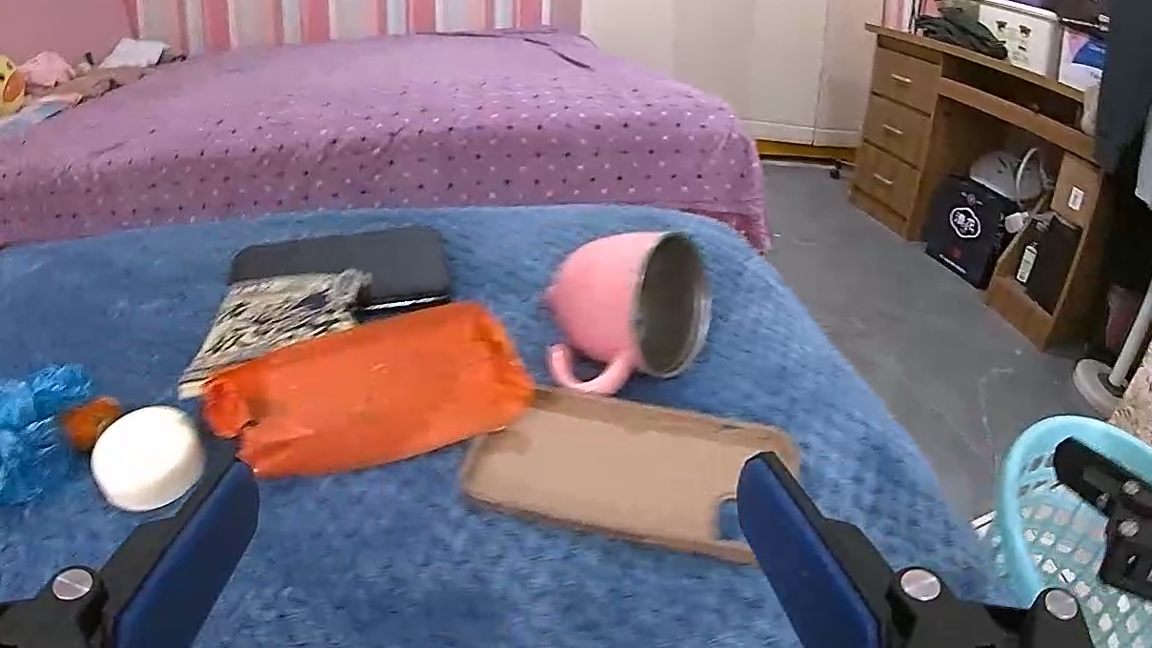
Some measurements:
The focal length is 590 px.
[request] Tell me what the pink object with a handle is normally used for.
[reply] Holding drinks.
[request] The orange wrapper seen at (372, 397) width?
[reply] 0.064 m.
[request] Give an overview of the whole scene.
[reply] Several small items lie on a blue textured cover in front of a gripper's two jaws. Behind them is a bed with a purple spotted cover, with pink striped material along the back. A wooden desk with drawers stands on the right, and a light blue basket is in the lower right corner.
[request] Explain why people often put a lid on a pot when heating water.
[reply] A lid traps heat and steam, so the water boils faster.
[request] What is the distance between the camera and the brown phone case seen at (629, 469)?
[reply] 0.254 m.
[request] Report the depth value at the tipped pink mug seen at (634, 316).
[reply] 0.280 m.
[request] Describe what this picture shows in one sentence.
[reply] A gripper is held over a blue fabric surface scattered with small items, including a pink mug on its side, an orange wrapper and a brown phone case, in a bedroom.
